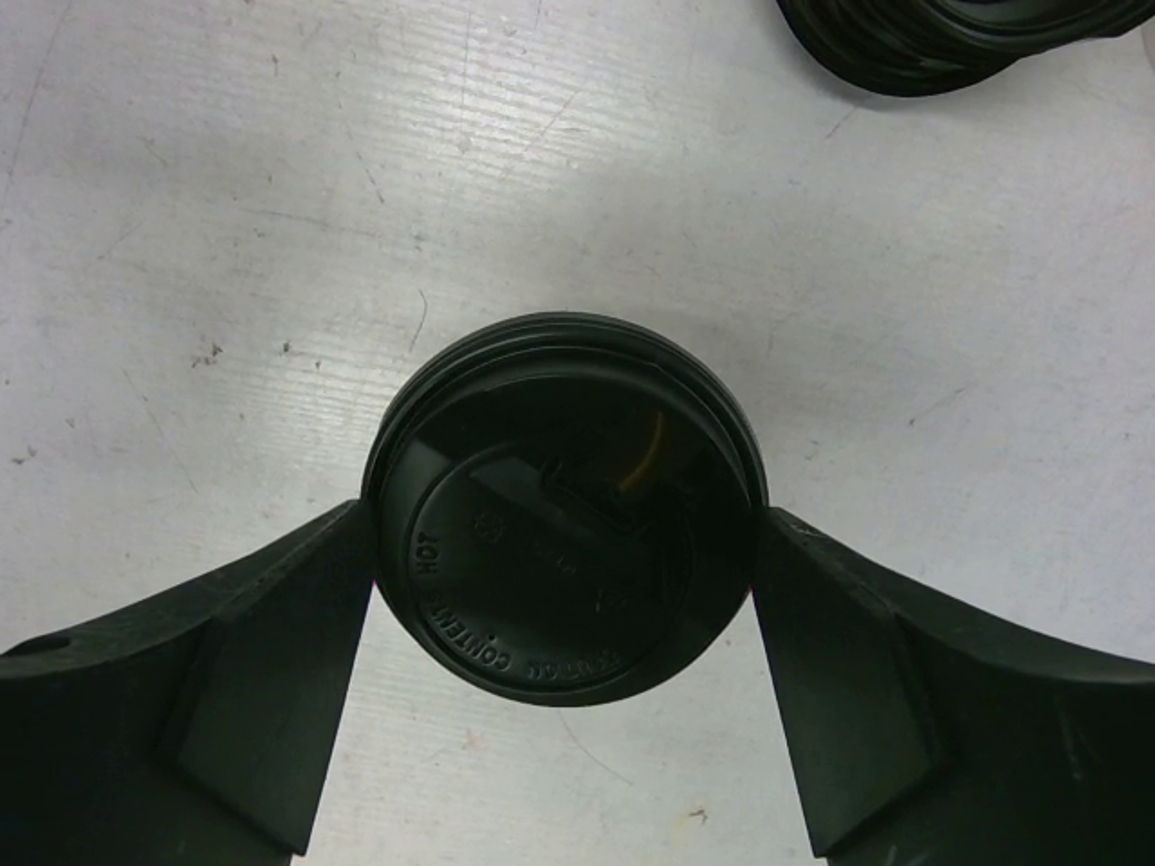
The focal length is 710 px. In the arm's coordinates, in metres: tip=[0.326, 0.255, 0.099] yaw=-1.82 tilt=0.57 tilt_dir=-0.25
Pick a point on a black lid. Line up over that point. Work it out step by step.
Black lid: at (567, 482)
Spot straight below the gripper: (559, 520)
Error right in the picture ≈ 0.001 m
Error up in the picture ≈ 0.011 m
Picture right, in the arm's axes = (cos(yaw), sin(yaw)) = (cos(-1.82), sin(-1.82)) = (-0.247, -0.969)
Picture up, in the arm's axes = (-sin(yaw), cos(yaw)) = (0.969, -0.247)
Move = error right * picture right + error up * picture up = 0.001 * (-0.247, -0.969) + 0.011 * (0.969, -0.247) = (0.010, -0.004) m
Target = tip + move = (0.326, 0.255) + (0.010, -0.004) = (0.336, 0.251) m
Distance to move = sqrt(0.010^2 + (-0.004)^2) = 0.011 m
Lined up before the move (within 0.02 m)? 0.011 < 0.02, so yes
